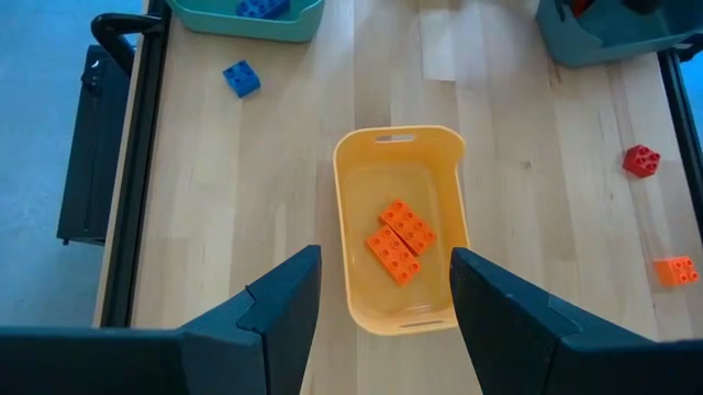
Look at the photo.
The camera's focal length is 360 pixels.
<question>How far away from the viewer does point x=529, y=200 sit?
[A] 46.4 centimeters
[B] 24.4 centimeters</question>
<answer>[A]</answer>
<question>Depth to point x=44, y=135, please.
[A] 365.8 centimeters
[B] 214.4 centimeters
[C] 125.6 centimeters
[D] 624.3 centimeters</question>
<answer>[C]</answer>
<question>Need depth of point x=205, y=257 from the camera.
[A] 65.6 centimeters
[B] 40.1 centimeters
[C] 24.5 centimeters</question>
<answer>[B]</answer>
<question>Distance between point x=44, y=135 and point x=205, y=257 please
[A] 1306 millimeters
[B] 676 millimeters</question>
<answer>[A]</answer>
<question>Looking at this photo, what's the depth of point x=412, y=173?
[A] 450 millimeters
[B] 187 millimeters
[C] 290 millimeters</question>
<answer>[A]</answer>
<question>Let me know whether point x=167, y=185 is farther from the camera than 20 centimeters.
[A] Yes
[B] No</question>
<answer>[A]</answer>
